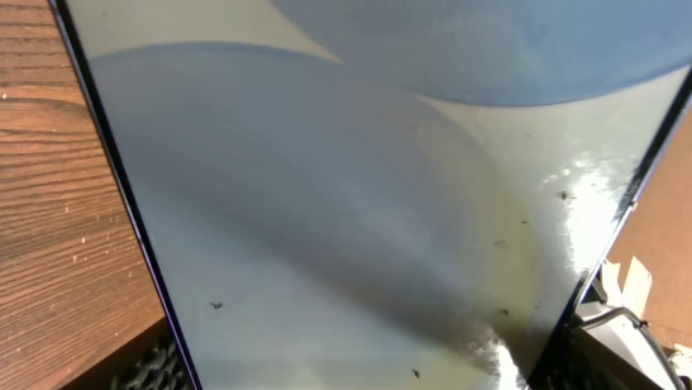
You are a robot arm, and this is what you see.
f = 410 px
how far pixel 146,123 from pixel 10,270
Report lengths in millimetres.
around 197 millimetres

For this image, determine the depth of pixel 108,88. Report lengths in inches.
around 2.3 inches

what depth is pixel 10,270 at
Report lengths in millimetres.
around 198 millimetres

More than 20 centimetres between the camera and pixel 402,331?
no

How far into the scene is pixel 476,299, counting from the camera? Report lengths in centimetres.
around 8.1 centimetres

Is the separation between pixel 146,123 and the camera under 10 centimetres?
yes

